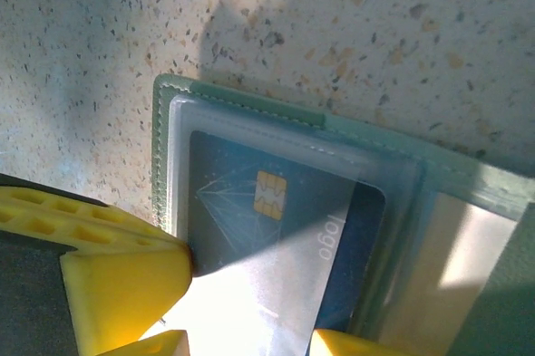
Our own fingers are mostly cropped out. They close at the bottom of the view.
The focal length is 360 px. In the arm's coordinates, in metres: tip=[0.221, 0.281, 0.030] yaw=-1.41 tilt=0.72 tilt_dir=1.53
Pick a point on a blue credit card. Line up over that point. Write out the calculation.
Blue credit card: at (245, 222)
Where the gripper would land: (278, 325)
Error right in the image ≈ -0.011 m
Error up in the image ≈ 0.029 m
Image right, in the arm's axes = (cos(yaw), sin(yaw)) = (cos(-1.41), sin(-1.41)) = (0.160, -0.987)
Image up, in the arm's axes = (-sin(yaw), cos(yaw)) = (0.987, 0.160)
Move = error right * image right + error up * image up = -0.011 * (0.160, -0.987) + 0.029 * (0.987, 0.160) = (0.027, 0.015) m
Goal = tip + move = (0.221, 0.281) + (0.027, 0.015) = (0.248, 0.296) m
Length of the move = sqrt(0.027^2 + 0.015^2) = 0.031 m
Lined up to begin with (within 0.02 m)? 0.031 >= 0.02, so no
